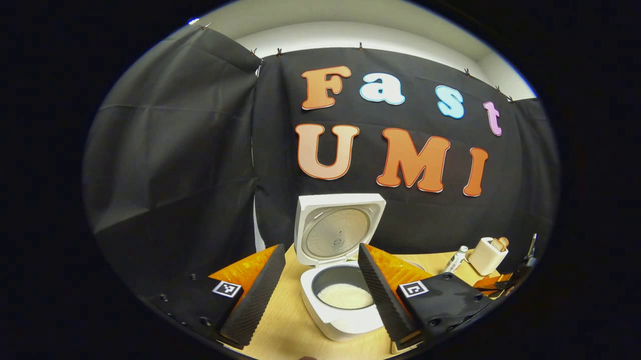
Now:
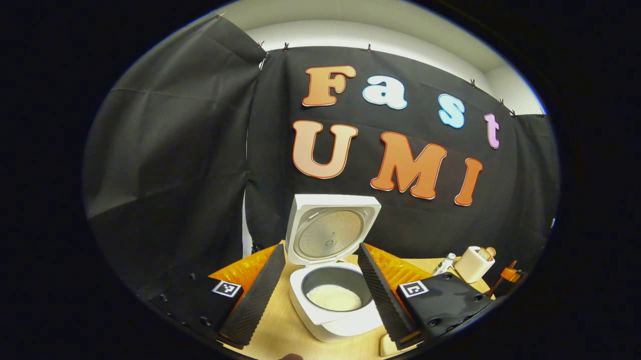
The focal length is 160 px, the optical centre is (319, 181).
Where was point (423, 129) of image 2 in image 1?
[424, 122]
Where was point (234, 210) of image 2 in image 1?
[245, 217]
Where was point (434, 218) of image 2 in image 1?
[444, 211]
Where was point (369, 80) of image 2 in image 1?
[365, 78]
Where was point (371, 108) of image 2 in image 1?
[370, 106]
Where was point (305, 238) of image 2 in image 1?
[313, 238]
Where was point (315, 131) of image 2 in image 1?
[317, 134]
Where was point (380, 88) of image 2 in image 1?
[376, 85]
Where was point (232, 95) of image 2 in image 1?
[232, 105]
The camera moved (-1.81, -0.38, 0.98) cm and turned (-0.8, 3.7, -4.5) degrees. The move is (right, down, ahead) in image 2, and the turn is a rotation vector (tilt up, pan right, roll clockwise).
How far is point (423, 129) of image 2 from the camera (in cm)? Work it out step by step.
Same point in image 1: (424, 122)
Lens distortion: too large to triangulate
Depth ≈ 64.7 cm
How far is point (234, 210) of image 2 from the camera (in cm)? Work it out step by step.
Same point in image 1: (245, 217)
Lens distortion: too large to triangulate
Depth ≈ 82.1 cm
